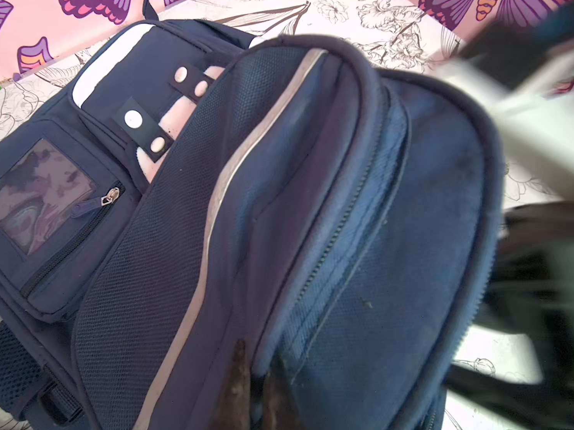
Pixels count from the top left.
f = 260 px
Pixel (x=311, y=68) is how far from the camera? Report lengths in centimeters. 11.2cm
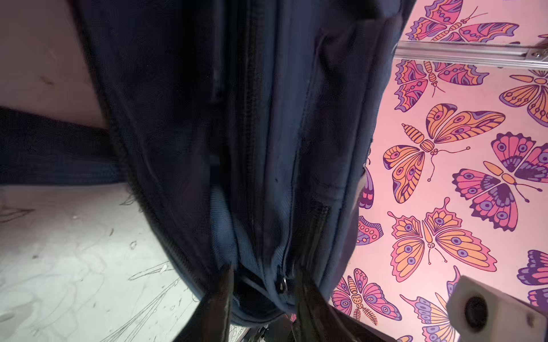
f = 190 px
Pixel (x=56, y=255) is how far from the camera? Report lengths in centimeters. 8.2cm
